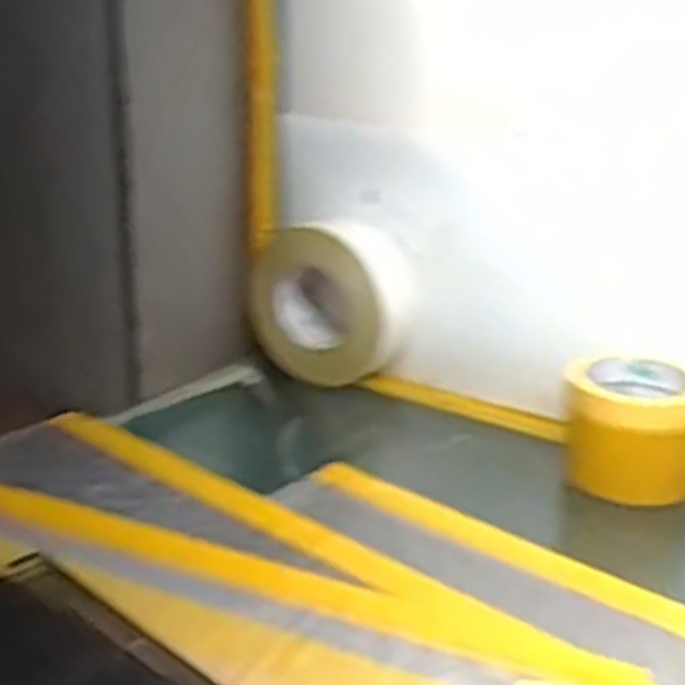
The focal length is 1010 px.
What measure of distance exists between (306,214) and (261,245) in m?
0.052

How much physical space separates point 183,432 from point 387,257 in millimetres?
258

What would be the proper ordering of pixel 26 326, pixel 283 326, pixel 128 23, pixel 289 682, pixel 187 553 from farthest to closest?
pixel 26 326, pixel 128 23, pixel 283 326, pixel 187 553, pixel 289 682

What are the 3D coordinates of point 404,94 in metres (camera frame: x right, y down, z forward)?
(0.056, -0.225, 0.904)

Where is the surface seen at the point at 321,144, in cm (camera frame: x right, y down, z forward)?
(-1.9, -18.2, 91.9)

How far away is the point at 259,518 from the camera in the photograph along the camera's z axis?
2.324ft

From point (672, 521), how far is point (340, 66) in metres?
0.477

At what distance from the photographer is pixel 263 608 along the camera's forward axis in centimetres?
58.5

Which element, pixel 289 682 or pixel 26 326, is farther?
pixel 26 326

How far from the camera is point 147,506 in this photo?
699 millimetres

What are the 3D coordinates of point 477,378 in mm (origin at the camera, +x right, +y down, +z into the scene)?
(122, 33, 921)

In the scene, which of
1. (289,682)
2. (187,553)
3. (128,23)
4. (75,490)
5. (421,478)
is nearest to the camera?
(289,682)

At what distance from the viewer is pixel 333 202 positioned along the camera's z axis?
0.919m

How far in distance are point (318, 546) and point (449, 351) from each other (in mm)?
279

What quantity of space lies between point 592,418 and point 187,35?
69.2 cm

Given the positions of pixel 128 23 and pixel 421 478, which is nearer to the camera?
pixel 421 478

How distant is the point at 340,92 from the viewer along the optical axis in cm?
91.1

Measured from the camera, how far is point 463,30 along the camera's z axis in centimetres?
87.3

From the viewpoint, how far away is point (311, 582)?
0.620 metres

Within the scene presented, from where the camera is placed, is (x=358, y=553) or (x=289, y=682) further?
(x=358, y=553)

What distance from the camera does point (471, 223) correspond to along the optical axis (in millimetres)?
887

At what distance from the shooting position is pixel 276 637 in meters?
0.559

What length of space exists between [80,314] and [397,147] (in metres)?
0.913
